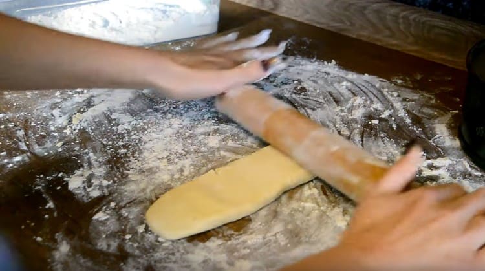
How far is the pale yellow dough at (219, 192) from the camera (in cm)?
88.3
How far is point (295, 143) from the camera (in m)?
0.952
